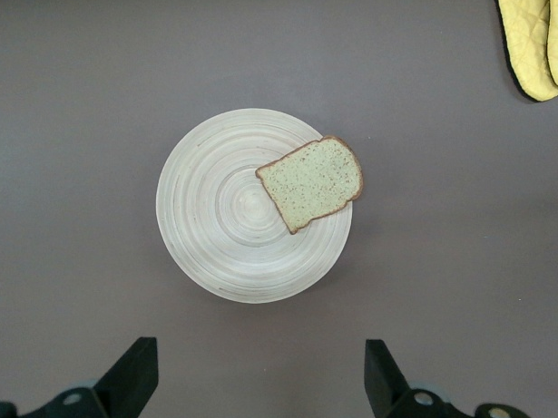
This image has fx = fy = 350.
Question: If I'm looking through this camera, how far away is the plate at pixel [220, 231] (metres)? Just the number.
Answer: 0.568

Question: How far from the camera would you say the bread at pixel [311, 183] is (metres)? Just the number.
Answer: 0.522

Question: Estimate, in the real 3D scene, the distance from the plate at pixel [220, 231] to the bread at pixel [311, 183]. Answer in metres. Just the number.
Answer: 0.168

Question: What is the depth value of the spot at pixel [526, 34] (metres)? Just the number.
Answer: 0.517

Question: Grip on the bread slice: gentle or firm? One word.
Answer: Gentle

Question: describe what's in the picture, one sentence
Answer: A slice of bread rests on the right side of a round whitish plate on a plain grey surface, with a yellow quilted mitt partly in view at the top right and two dark gripper fingers at the bottom.

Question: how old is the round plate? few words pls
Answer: can't tell from a photo

